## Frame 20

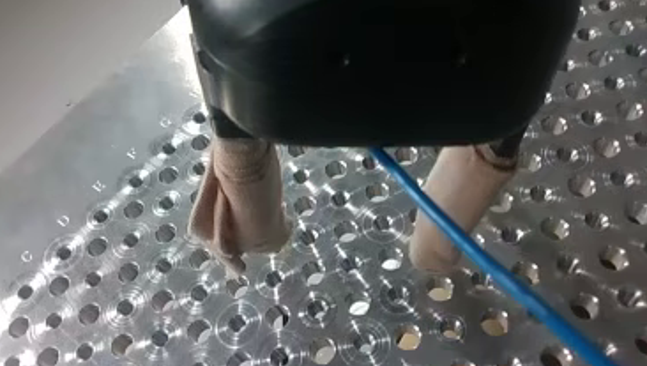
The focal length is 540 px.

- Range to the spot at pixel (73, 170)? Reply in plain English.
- Measured from the camera, the spot at pixel (73, 170) is 240 millimetres away.
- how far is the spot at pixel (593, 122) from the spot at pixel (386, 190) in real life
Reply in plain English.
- The vector from the spot at pixel (386, 190) to the spot at pixel (593, 122) has a length of 82 millimetres.
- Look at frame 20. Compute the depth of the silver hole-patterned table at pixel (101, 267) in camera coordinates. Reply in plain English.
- In camera coordinates, the silver hole-patterned table at pixel (101, 267) has a depth of 210 millimetres.
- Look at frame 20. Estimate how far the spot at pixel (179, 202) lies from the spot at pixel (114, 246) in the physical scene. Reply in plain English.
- The spot at pixel (179, 202) lies at a distance from the spot at pixel (114, 246) of about 31 millimetres.
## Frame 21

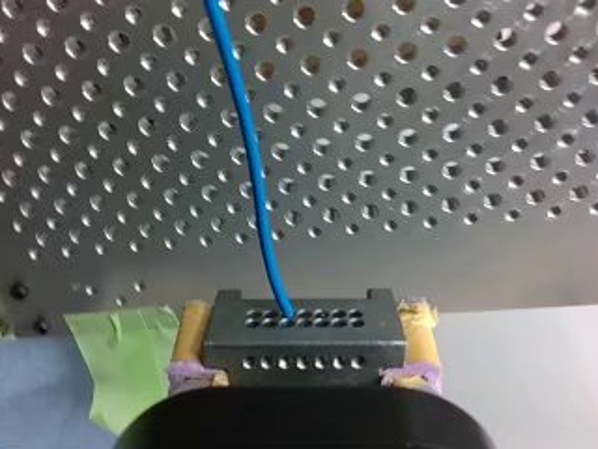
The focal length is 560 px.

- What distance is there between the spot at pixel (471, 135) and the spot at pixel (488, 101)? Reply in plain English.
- The distance of the spot at pixel (471, 135) from the spot at pixel (488, 101) is about 17 millimetres.
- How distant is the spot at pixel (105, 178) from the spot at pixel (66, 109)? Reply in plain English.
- distance from the spot at pixel (66, 109) to the spot at pixel (105, 178) is roughly 38 millimetres
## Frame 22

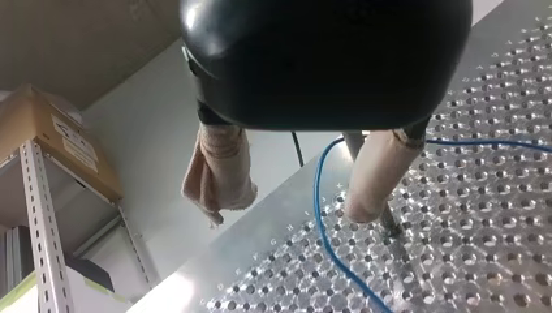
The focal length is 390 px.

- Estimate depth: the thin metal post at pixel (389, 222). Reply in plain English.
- From where the picture was taken, the thin metal post at pixel (389, 222) is about 313 millimetres away.
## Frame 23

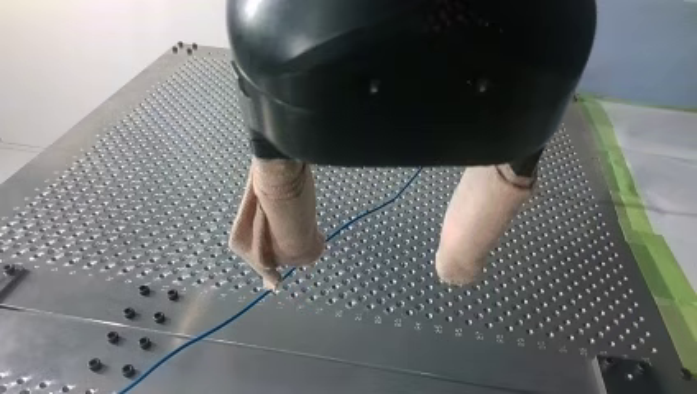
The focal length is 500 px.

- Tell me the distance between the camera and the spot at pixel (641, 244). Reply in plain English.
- From the viewpoint of this photo, the spot at pixel (641, 244) is 630 millimetres away.
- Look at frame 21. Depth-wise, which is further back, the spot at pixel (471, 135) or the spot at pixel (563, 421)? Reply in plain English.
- Between the spot at pixel (563, 421) and the spot at pixel (471, 135), the one that lies farther from the camera is the spot at pixel (563, 421).
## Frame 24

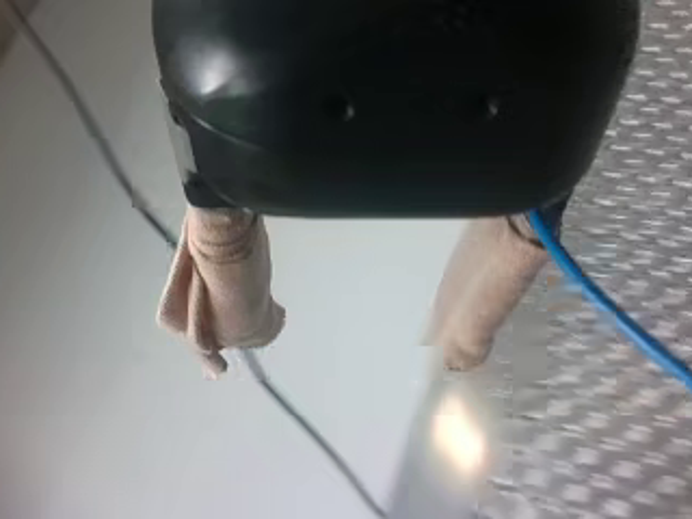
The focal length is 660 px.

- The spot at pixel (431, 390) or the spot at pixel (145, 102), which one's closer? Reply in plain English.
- From the camera's viewpoint, the closer of the spot at pixel (145, 102) and the spot at pixel (431, 390) is the spot at pixel (431, 390).
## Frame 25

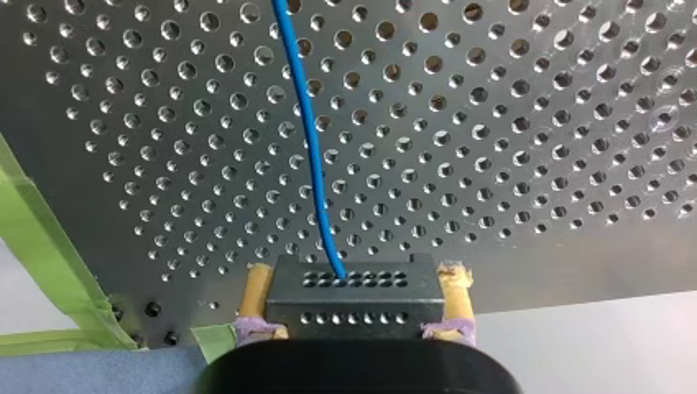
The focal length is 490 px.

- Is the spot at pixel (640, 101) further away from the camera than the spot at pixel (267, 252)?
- nope
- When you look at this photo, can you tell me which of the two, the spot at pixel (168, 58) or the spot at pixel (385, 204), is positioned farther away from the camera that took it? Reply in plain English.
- For the spot at pixel (168, 58) versus the spot at pixel (385, 204), the deeper object is the spot at pixel (385, 204).
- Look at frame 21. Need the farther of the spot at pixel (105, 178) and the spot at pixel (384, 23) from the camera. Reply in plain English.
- Comparing how far the spot at pixel (105, 178) and the spot at pixel (384, 23) are from the camera, the farther is the spot at pixel (105, 178).
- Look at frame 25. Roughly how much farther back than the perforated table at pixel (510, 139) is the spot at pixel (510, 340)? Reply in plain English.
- The spot at pixel (510, 340) is farther from the camera than the perforated table at pixel (510, 139) by 101 millimetres.
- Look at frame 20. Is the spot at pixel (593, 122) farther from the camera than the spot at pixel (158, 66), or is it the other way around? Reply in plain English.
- Depth comparison of the spot at pixel (593, 122) and the spot at pixel (158, 66): the farther is the spot at pixel (158, 66).
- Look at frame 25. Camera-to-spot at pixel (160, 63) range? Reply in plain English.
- From the lens, the spot at pixel (160, 63) is about 243 millimetres away.
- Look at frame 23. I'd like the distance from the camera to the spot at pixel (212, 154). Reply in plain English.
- Looking through the camera, the spot at pixel (212, 154) is about 727 millimetres away.
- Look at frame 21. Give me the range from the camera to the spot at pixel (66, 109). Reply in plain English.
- The depth of the spot at pixel (66, 109) is 262 millimetres.
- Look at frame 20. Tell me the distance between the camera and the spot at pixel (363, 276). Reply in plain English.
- Seen from the camera, the spot at pixel (363, 276) lies at a depth of 189 millimetres.
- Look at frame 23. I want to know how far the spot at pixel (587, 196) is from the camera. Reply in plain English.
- The photo places the spot at pixel (587, 196) at a depth of 704 millimetres.
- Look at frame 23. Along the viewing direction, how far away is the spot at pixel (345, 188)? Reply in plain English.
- The range from the camera to the spot at pixel (345, 188) is 676 millimetres.
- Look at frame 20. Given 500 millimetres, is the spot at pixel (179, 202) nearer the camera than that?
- yep
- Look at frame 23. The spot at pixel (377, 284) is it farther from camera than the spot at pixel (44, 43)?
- nope
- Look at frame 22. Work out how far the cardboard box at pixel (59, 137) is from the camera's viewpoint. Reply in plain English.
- From the look of it, the cardboard box at pixel (59, 137) is 1449 millimetres from the camera.
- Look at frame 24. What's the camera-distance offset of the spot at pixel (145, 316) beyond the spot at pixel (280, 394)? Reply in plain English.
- The spot at pixel (145, 316) is farther from the camera than the spot at pixel (280, 394) by 199 millimetres.
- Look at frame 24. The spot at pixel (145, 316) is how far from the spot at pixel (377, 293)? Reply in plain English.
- The 3D distance between the spot at pixel (377, 293) and the spot at pixel (145, 316) comes to 532 millimetres.
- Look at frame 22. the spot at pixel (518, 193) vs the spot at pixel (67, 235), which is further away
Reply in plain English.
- Checking the spot at pixel (518, 193) against the spot at pixel (67, 235), the farther from the camera turns out to be the spot at pixel (67, 235).
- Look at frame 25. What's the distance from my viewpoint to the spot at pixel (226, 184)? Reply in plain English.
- The spot at pixel (226, 184) is at a depth of 283 millimetres.
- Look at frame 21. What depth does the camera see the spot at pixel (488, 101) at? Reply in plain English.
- The estimated depth of the spot at pixel (488, 101) from the camera is 248 millimetres.
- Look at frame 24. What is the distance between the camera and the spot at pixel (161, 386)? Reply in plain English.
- The spot at pixel (161, 386) has a depth from the camera of 1328 millimetres.
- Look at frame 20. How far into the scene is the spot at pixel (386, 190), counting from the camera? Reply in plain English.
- Along the camera's viewing axis, the spot at pixel (386, 190) is 207 millimetres out.
